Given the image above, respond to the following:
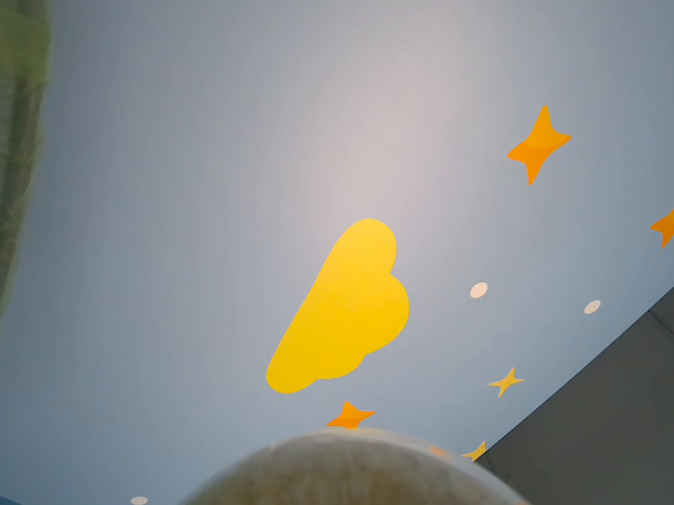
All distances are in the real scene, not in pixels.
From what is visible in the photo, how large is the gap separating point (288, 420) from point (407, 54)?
0.42 m

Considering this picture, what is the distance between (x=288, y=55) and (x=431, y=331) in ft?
1.05

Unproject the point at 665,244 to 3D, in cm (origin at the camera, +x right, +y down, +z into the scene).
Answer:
(39.0, -0.7, 46.4)

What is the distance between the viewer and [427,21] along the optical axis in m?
0.29

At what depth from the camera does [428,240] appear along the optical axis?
40.0cm

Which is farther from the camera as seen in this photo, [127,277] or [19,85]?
[127,277]

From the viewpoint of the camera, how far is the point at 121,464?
51.3cm

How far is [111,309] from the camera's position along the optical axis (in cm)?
37.8

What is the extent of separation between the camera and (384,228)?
1.256 feet

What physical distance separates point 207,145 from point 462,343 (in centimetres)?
36.6

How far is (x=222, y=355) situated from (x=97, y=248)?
0.524 feet

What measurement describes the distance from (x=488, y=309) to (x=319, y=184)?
26.2 cm

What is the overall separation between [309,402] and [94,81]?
38.6cm

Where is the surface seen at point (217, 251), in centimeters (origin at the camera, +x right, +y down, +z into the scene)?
(-10.7, 0.2, 36.4)

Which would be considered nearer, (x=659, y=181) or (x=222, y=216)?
(x=222, y=216)

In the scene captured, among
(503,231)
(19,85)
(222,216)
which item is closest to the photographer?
(19,85)

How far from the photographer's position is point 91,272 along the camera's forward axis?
35.4 centimetres

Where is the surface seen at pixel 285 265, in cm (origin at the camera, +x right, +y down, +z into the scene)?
(-4.9, 1.4, 38.4)

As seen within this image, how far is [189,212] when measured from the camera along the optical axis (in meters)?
0.34

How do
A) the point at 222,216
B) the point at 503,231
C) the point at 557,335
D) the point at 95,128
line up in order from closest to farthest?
the point at 95,128
the point at 222,216
the point at 503,231
the point at 557,335

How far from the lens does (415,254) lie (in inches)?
16.02

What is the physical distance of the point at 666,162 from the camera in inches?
15.83
